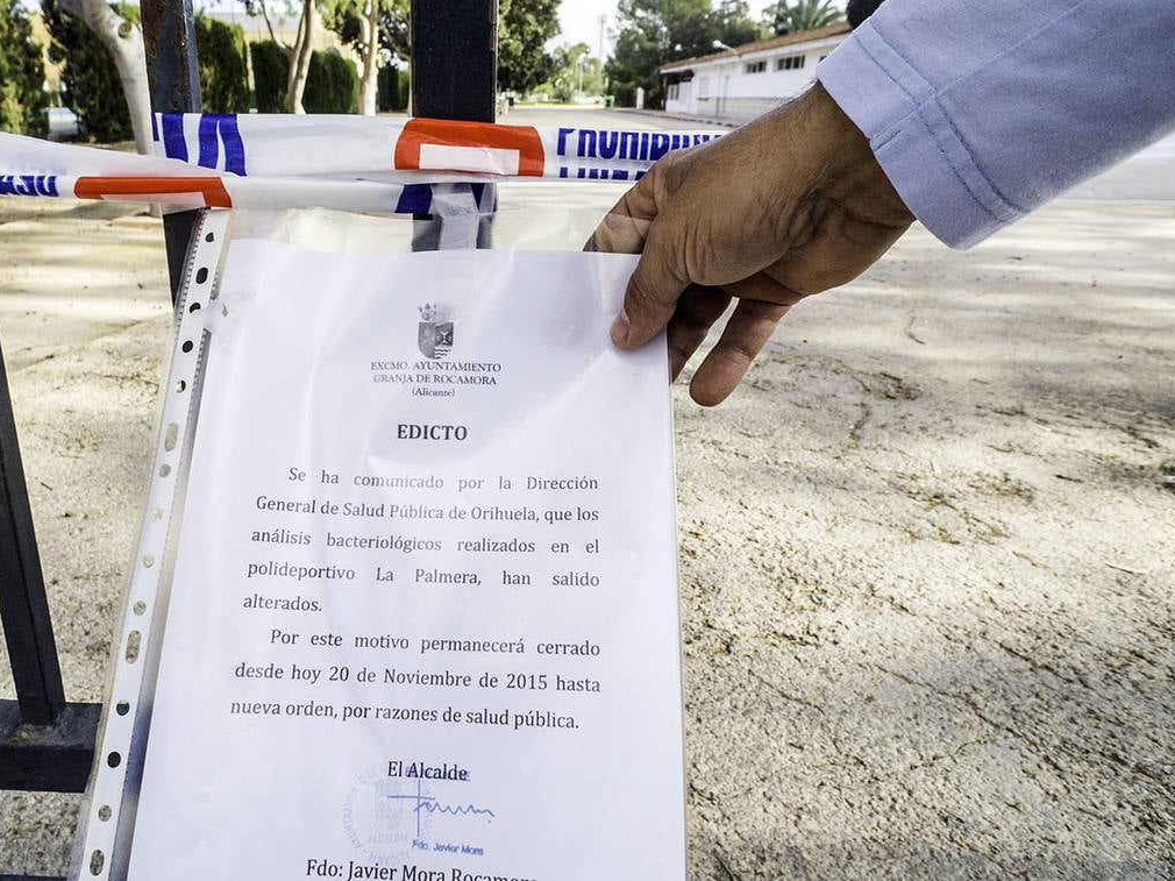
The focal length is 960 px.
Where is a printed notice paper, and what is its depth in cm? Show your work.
Pixel: (422, 581)
Opposite edges: (393, 878), (450, 255)
Apparent size = √((450 - 393)² + (878 - 255)²) = 626 px
True size ≈ 26.0 cm
Distance = focal length × true size / apparent size = 960 × 26.0 / 626 = 39.9 cm
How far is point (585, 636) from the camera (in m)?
0.398
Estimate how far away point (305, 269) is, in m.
0.415
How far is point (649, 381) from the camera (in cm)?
40.8
